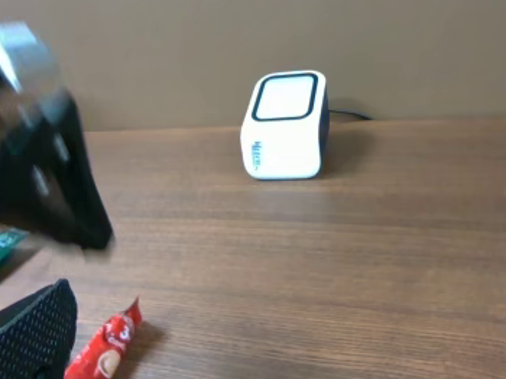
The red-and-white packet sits 29.8 centimeters from the camera.
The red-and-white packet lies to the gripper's left.
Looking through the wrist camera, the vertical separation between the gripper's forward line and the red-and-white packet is 19.1 centimeters down.
